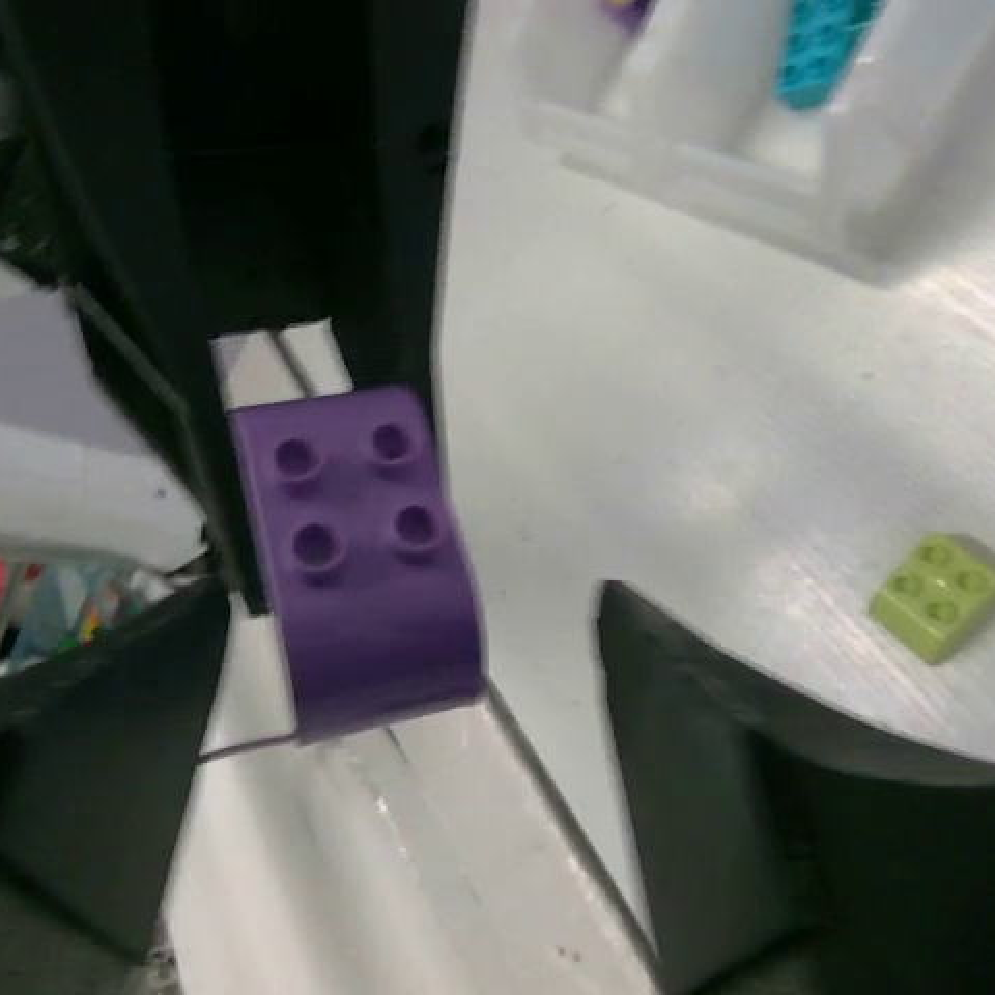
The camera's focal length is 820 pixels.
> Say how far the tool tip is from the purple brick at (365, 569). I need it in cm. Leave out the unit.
2
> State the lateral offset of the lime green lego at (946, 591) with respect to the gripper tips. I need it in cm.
right by 21
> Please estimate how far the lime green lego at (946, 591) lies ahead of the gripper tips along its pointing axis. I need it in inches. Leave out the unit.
4
